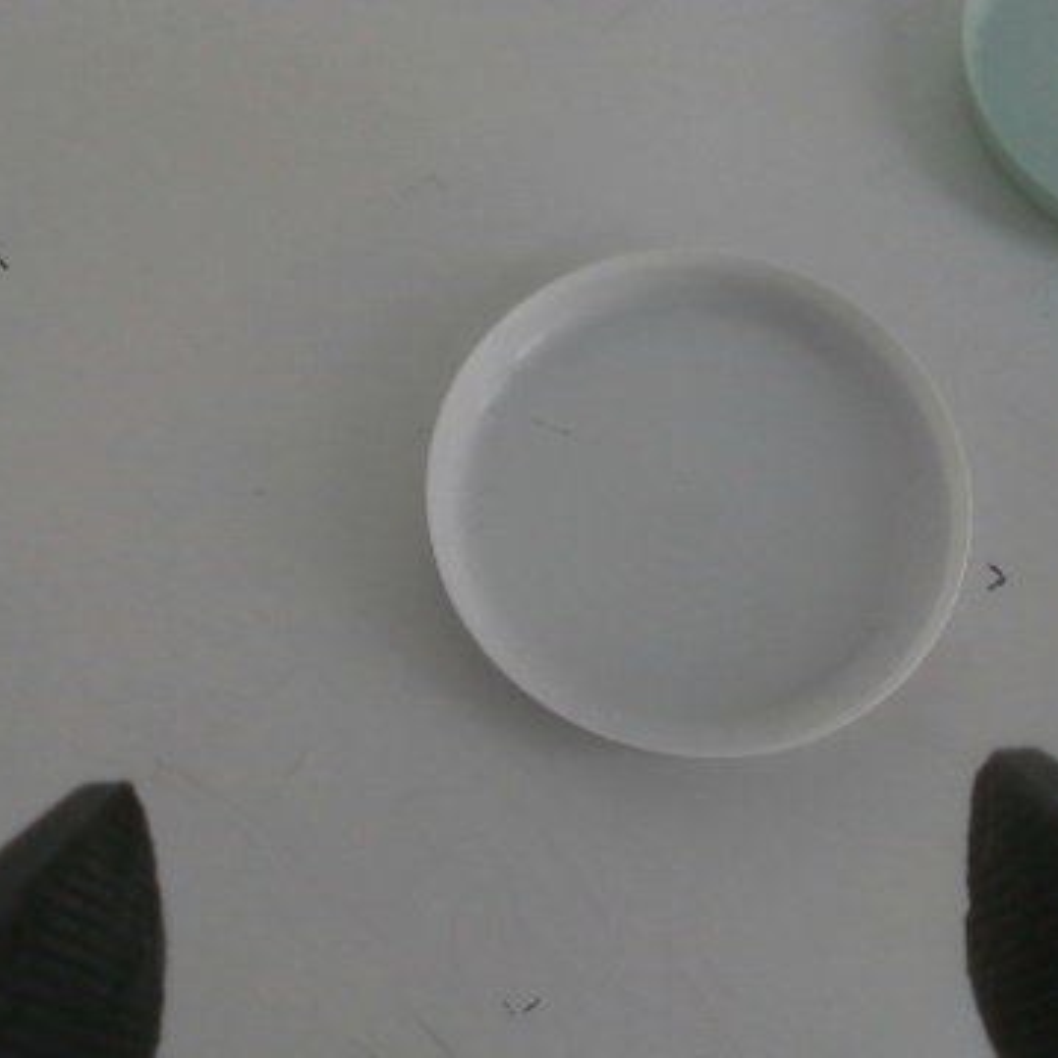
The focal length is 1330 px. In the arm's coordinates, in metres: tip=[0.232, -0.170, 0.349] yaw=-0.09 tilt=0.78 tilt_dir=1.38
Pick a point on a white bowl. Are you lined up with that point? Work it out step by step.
White bowl: at (696, 478)
Spot straight below the gripper: (471, 1047)
Offset right in the picture ≈ 0.084 m
Offset up in the picture ≈ 0.191 m
Picture right, in the arm's axes = (cos(yaw), sin(yaw)) = (cos(-0.09), sin(-0.09)) = (0.996, -0.090)
Picture up, in the arm's axes = (-sin(yaw), cos(yaw)) = (0.090, 0.996)
Move = offset right · picture right + offset up · picture up = 0.084 · (0.996, -0.090) + 0.191 · (0.090, 0.996) = (0.101, 0.183) m
Goal = tip + move = (0.232, -0.170) + (0.101, 0.183) = (0.333, 0.013) m
Length of the move = √(0.101² + 0.183²) = 0.209 m
Lined up (within 0.02 m)? 0.209 ≥ 0.02, so no
